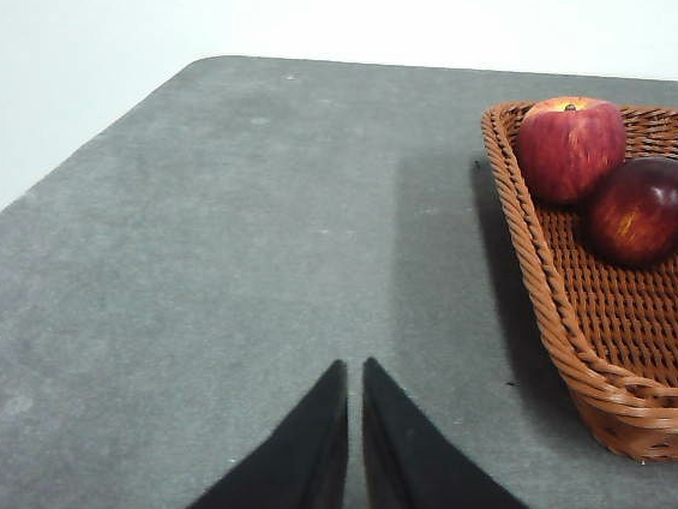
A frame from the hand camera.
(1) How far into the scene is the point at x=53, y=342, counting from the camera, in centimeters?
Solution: The point at x=53, y=342 sits about 28.4 cm away.
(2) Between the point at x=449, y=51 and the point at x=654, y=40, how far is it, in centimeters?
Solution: 24.7 cm
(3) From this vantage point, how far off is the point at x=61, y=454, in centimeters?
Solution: Its depth is about 23.1 cm.
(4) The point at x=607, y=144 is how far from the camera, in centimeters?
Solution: The point at x=607, y=144 sits about 34.0 cm away.
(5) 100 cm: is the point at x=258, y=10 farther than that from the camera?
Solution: No
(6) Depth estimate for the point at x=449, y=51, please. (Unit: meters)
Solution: 0.685 m from the camera.
